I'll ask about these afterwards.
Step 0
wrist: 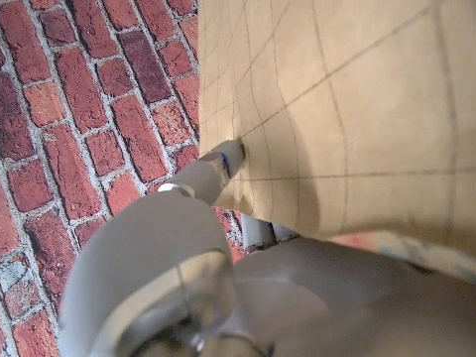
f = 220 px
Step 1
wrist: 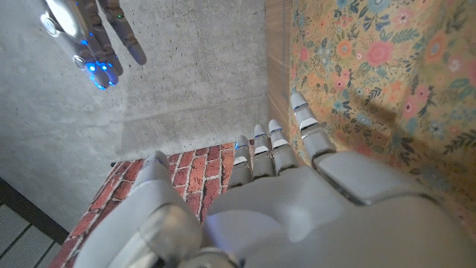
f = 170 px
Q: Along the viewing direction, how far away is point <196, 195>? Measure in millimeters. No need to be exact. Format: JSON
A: {"answer_mm": 614}
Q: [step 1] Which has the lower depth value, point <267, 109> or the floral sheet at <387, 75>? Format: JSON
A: {"answer": "floral sheet at <387, 75>"}
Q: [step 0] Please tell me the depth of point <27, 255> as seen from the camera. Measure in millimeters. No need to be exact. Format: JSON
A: {"answer_mm": 423}
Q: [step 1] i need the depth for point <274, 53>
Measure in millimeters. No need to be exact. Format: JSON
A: {"answer_mm": 593}
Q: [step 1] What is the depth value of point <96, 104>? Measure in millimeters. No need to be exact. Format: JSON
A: {"answer_mm": 768}
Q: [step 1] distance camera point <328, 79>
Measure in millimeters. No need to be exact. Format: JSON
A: {"answer_mm": 297}
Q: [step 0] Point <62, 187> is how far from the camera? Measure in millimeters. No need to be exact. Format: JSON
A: {"answer_mm": 449}
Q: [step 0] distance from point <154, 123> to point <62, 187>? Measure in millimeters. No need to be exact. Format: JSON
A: {"answer_mm": 198}
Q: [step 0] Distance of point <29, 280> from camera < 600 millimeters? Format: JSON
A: {"answer": true}
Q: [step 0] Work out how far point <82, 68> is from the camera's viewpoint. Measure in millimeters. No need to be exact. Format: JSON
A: {"answer_mm": 504}
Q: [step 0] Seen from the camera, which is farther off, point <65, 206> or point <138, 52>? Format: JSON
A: {"answer": "point <138, 52>"}
